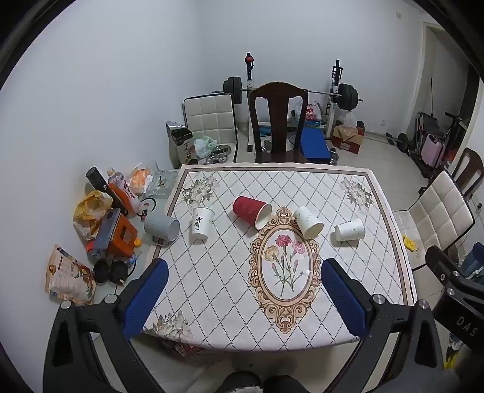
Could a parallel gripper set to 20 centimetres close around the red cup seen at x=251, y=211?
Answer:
Yes.
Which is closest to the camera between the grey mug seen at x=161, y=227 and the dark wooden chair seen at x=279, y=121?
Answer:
grey mug
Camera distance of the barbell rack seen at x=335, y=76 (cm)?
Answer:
157.2
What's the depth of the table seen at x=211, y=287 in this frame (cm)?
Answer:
49.4
